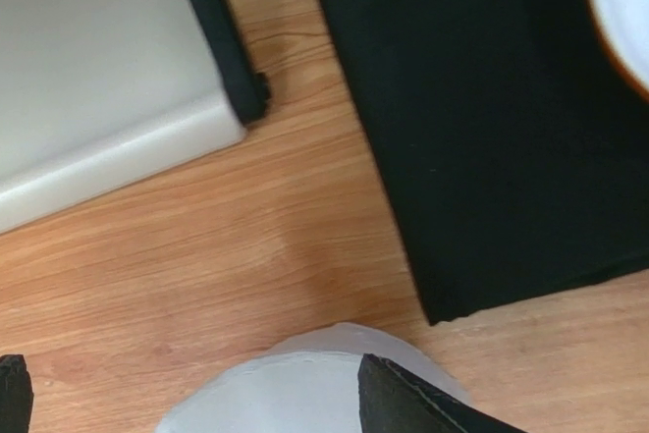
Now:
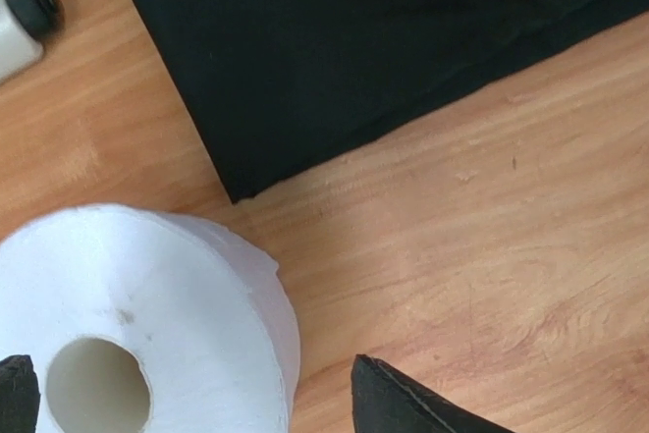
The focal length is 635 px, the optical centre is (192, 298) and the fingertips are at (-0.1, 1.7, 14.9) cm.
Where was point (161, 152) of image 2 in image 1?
[356, 256]
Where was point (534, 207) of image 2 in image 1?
out of view
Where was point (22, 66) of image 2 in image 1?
[220, 147]
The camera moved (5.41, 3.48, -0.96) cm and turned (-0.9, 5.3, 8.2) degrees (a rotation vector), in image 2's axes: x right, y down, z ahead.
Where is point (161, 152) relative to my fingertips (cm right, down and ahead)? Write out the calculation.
In image 1: (356, 256)
Lens distortion: small
Corrected for the turn = (356, 256) rotated by (0.9, -5.3, -8.2) degrees = (287, 228)
Parallax in x = 287 - 161 = 126 px
Pixels from centre = 287 - 192 = 95 px
Depth = (focal length * move right - pixels from centre * move ahead) / parallax = (635 * 5.41 - 95 * (-0.96)) / 126 = (3435.35 - (-91.2)) / 126 = 3526.55 / 126 = 28.0 cm
Right of the camera = (x - centre x) * depth / focal length = (161 - 192) * 28.0 / 635 = -1.4 cm
Down from the camera = (y - centre y) * depth / focal length = (152 - 298) * 28.0 / 635 = -6.4 cm
Offset = (right, down, depth) - fingertips = (-1.4, -6.4, 28.0) - (-0.1, 1.7, 14.9) = (-1.3, -8.1, 13.1) cm
Between the fingers? no
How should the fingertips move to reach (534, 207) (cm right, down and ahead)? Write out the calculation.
In image 1: out of view, so can't triangulate
Estimated depth ~ 25.4 cm
Right of the camera = (x - centre x) * depth / focal length = (534 - 192) * 25.4 / 635 = 13.7 cm
Down from the camera = (y - centre y) * depth / focal length = (207 - 298) * 25.4 / 635 = -3.6 cm
Offset = (right, down, depth) - fingertips = (13.7, -3.6, 25.4) - (-0.1, 1.7, 14.9) = (13.8, -5.3, 10.5) cm
Between the fingers? no
